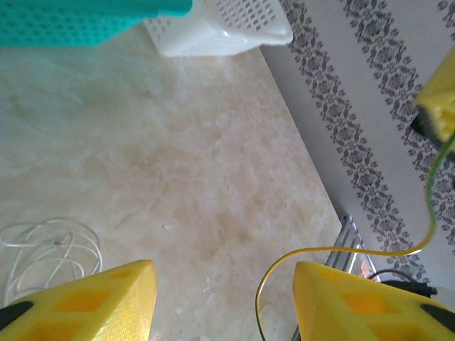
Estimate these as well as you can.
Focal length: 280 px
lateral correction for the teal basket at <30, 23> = left
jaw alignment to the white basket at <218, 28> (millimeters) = left by 7 / up by 80
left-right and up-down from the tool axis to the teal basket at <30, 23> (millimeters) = left by 134 / up by 81
